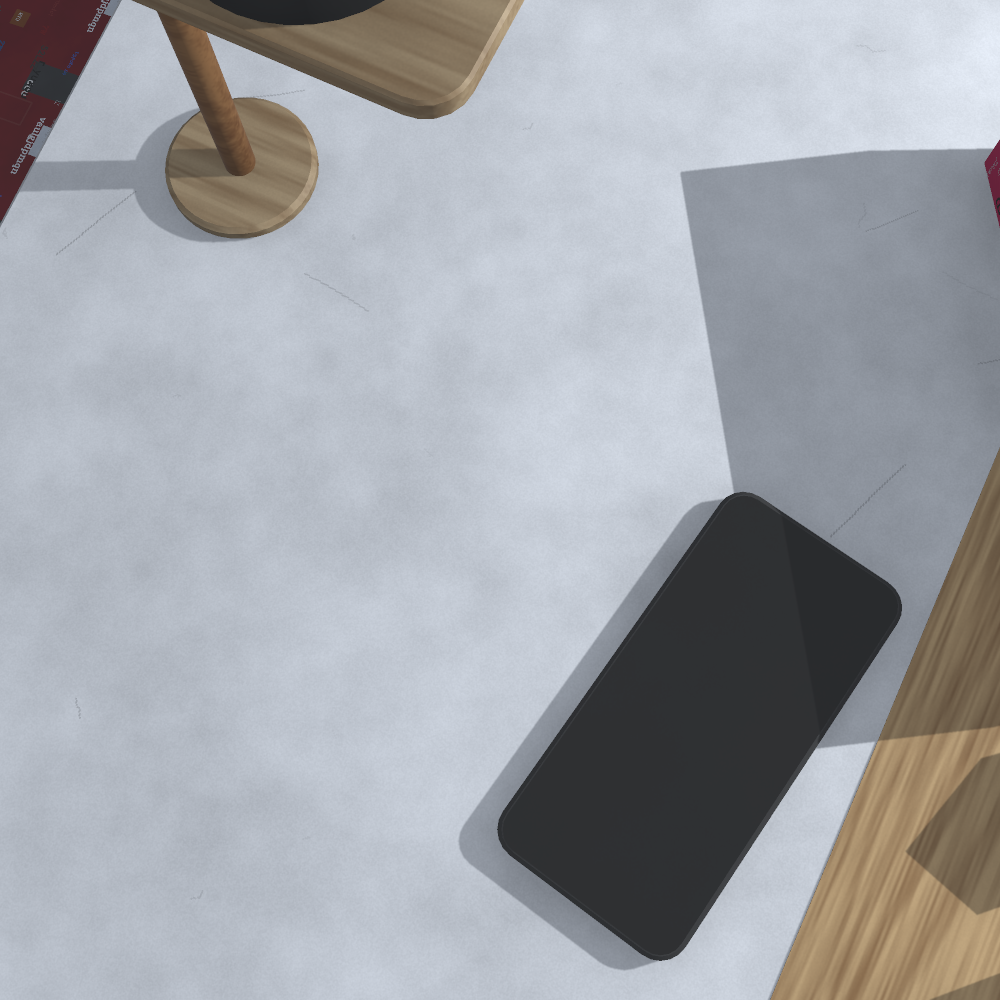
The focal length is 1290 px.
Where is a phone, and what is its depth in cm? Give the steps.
Pixel: (699, 724)
Opposite edges: (576, 905), (824, 540)
Apparent span = √((824 - 576)² + (905 - 540)²) = 441 px
Actual span ≈ 15.8 cm
Distance from the camera = focal length × actual span / apparent span = 1290 × 15.8 / 441 = 46.2 cm
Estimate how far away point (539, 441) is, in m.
0.497
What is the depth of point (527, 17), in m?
0.547
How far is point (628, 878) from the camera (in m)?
0.447
